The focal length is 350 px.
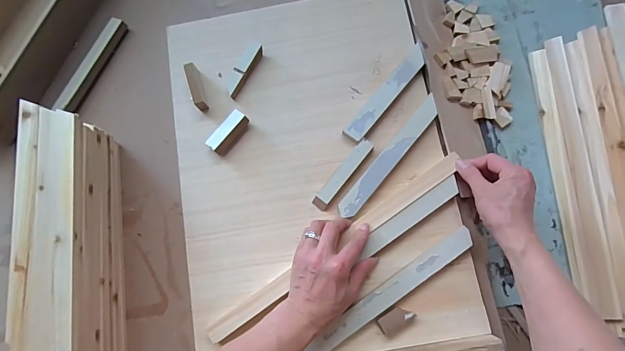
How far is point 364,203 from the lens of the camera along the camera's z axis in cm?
53.5

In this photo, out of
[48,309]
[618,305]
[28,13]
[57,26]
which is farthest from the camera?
[28,13]

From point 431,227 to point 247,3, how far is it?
51.0cm

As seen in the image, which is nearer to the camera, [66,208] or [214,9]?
[66,208]

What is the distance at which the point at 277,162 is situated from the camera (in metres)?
0.574

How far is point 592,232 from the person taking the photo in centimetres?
53.6

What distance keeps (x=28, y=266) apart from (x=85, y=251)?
0.065 metres

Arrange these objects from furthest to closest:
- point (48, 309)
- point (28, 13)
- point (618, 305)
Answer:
point (28, 13)
point (618, 305)
point (48, 309)

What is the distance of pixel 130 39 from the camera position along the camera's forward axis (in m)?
0.640

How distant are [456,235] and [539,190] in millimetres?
184

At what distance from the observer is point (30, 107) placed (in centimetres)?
50.9

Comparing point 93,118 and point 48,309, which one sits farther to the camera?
point 93,118

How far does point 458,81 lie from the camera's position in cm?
59.5

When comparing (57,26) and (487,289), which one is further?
(57,26)

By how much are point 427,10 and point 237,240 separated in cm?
51.9

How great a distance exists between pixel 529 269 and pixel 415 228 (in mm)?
160

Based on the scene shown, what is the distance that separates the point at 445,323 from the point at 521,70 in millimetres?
445

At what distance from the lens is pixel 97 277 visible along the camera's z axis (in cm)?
50.2

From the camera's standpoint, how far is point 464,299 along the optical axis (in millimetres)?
507

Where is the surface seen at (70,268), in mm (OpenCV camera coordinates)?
(-316, 121, 458)

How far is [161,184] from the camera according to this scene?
58.3 centimetres

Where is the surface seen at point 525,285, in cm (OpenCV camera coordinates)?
(25.1, 13.0, 41.4)

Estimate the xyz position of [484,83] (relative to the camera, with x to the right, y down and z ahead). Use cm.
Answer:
(29.7, -15.9, 60.7)
